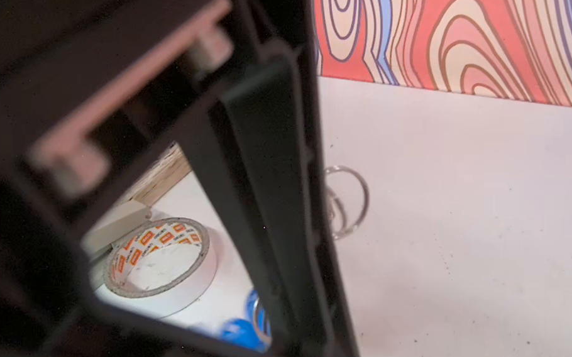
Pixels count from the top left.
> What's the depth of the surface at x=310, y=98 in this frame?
Depth: 0.068 metres.
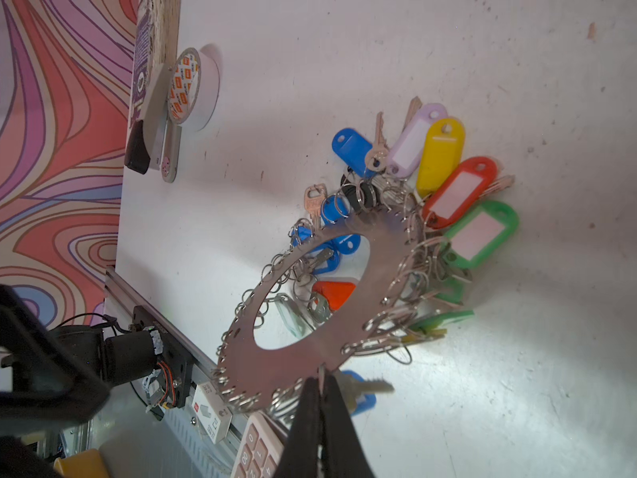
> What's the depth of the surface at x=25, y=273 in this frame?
Depth: 0.501 metres.
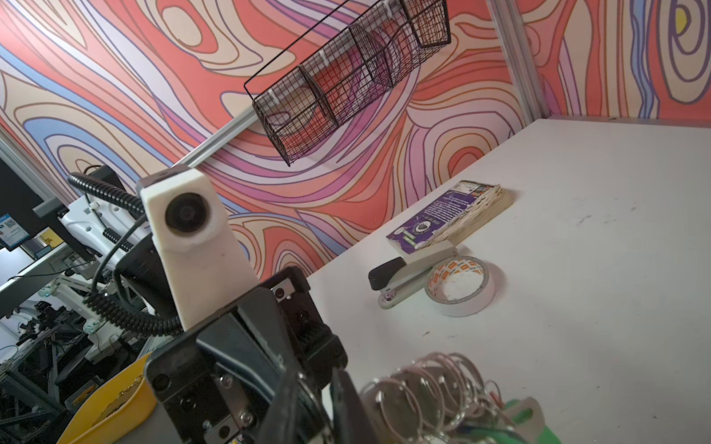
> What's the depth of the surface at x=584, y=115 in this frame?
Depth: 0.695 metres.
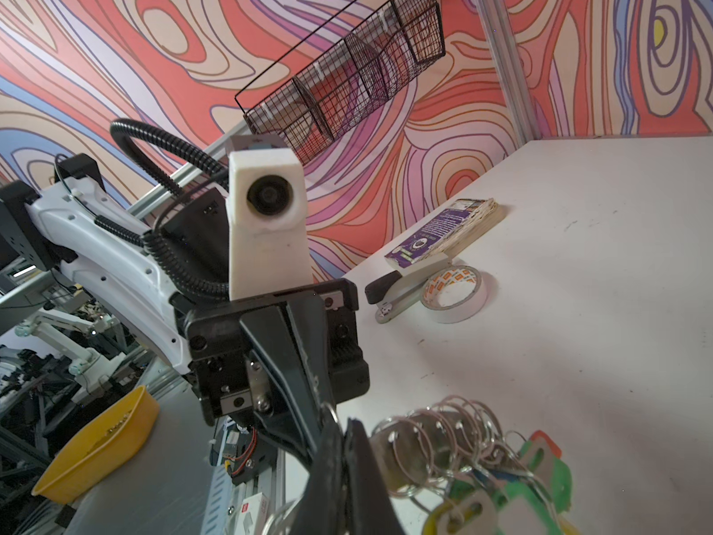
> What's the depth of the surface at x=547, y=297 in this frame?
Depth: 0.374 metres.
